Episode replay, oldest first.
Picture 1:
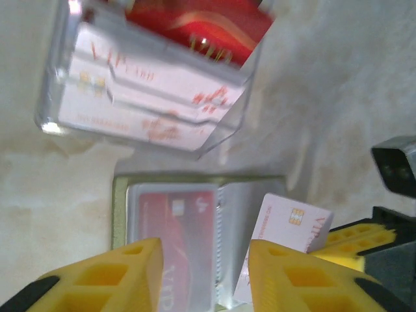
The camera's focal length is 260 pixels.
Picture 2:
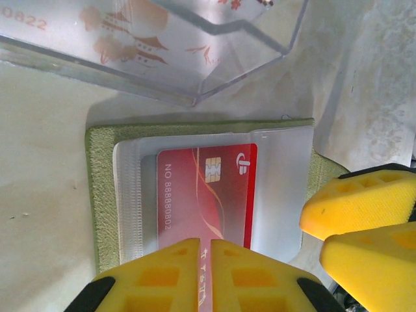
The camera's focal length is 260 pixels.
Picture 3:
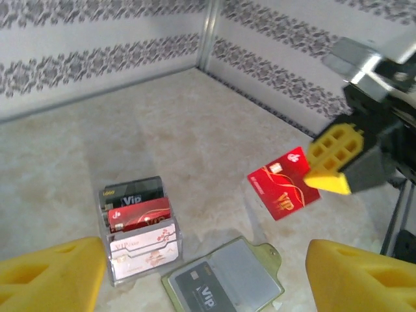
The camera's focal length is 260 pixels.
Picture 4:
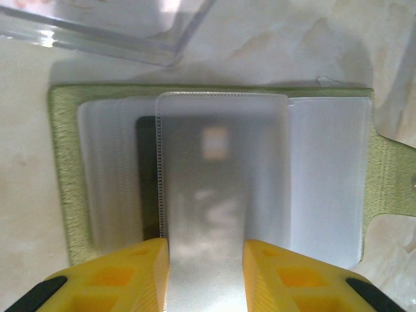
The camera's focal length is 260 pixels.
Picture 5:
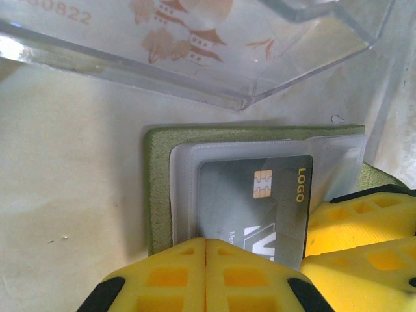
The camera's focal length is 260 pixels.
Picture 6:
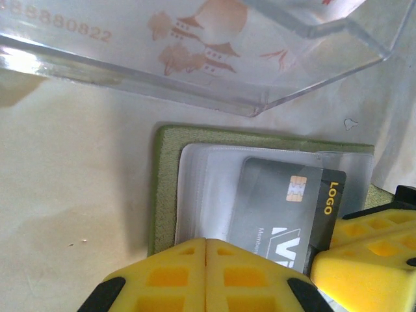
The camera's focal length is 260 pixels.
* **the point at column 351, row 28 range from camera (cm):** 13
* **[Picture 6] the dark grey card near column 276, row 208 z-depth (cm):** 10
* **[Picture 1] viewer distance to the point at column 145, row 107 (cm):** 14
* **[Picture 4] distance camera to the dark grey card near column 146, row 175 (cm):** 9
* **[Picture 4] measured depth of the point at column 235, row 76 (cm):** 10
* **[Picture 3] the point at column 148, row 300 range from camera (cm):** 34
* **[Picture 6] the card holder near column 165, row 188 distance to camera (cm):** 8
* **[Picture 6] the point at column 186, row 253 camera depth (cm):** 8
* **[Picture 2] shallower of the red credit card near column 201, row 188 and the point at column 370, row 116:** red credit card near column 201, row 188
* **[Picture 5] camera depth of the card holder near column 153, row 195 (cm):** 8
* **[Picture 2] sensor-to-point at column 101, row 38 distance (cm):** 7
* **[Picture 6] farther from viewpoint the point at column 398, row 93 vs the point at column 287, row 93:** point at column 398, row 93
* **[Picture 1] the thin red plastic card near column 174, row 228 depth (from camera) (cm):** 17
